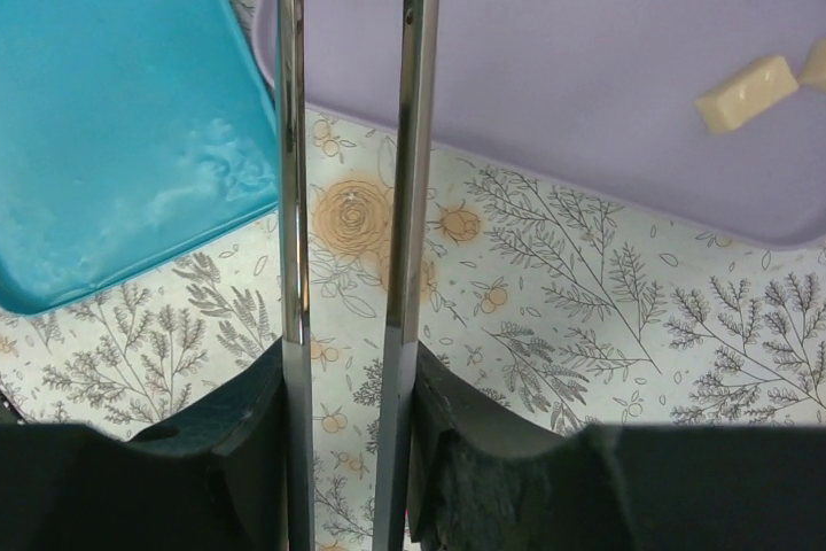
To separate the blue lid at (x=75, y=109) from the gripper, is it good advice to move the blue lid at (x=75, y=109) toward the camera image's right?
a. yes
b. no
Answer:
b
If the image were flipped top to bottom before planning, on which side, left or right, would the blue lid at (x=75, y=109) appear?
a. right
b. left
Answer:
b
